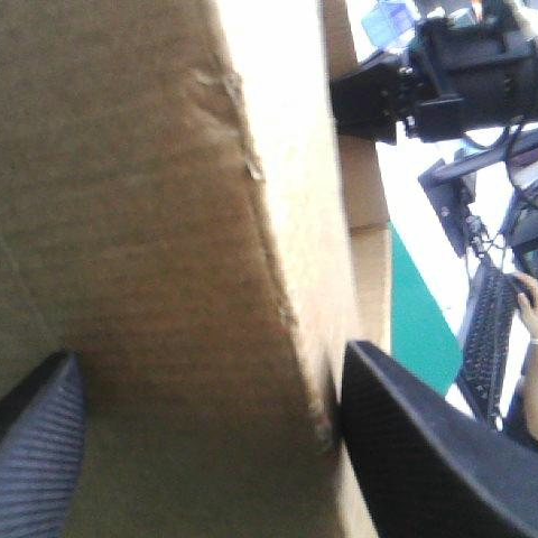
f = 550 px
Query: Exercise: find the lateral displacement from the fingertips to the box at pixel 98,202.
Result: 21 mm to the left, roughly.
